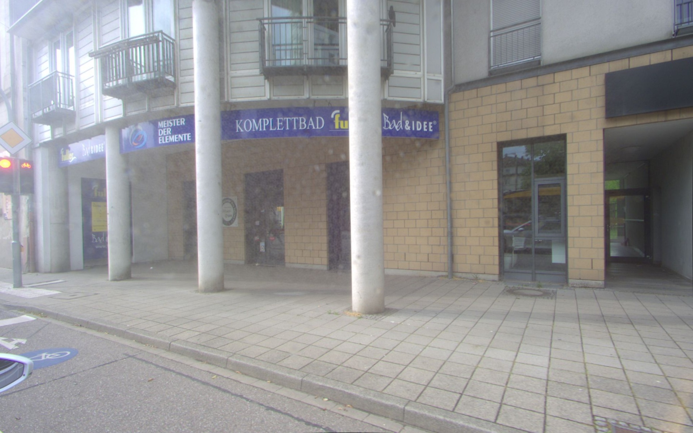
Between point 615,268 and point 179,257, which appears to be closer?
point 615,268

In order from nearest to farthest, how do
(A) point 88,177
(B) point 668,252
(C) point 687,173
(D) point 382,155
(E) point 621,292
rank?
(D) point 382,155 → (E) point 621,292 → (C) point 687,173 → (B) point 668,252 → (A) point 88,177

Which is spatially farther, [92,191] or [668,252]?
[92,191]

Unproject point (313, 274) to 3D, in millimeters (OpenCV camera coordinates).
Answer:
(-897, 1311, 9437)

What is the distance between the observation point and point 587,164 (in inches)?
273

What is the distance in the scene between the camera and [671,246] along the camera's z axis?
8609 millimetres

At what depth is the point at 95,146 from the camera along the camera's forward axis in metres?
9.91

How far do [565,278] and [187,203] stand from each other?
12807 millimetres

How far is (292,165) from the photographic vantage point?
10814 millimetres

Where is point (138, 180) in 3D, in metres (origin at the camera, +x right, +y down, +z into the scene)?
(-7.87, -1.55, 13.38)

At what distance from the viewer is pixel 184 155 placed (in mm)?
13664

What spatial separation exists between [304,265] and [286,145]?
358 cm

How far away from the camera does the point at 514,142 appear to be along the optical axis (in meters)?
7.89

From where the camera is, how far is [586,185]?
22.7 feet

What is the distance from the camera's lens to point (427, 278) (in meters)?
8.44

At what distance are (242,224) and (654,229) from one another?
1262 cm

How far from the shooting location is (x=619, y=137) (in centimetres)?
743

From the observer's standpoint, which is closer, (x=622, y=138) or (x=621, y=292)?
(x=621, y=292)

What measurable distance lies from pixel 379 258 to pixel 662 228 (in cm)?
985

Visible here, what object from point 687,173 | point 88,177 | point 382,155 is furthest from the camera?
point 88,177

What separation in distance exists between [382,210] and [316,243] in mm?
5285

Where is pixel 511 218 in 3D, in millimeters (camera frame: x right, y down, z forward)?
(4849, -133, 10402)

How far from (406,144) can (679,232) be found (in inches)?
254
